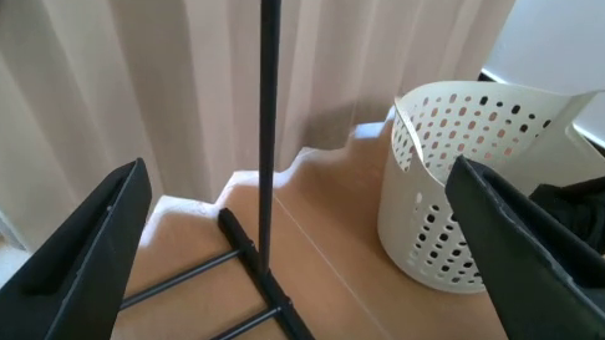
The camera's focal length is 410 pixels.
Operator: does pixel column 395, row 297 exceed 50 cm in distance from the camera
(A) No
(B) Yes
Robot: (B)
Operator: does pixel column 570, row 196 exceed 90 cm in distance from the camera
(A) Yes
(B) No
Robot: (B)
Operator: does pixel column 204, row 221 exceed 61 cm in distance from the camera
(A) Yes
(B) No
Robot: (A)
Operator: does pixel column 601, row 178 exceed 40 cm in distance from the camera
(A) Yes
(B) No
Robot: (A)
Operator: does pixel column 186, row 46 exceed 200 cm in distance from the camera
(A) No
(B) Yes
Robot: (A)
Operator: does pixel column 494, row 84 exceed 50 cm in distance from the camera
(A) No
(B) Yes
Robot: (B)
